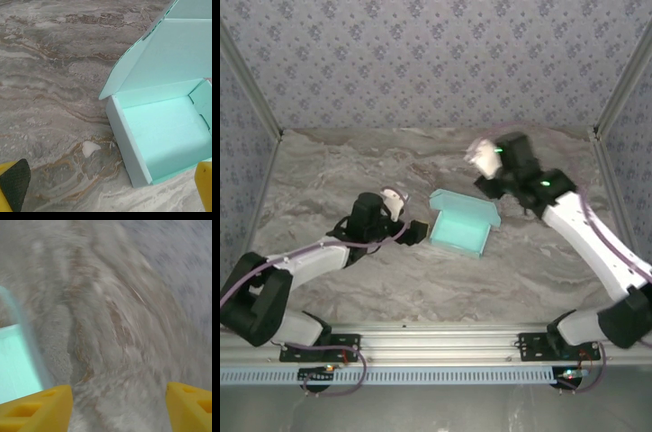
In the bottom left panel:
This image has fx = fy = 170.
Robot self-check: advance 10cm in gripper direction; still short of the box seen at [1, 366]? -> yep
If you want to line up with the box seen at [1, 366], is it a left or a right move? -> left
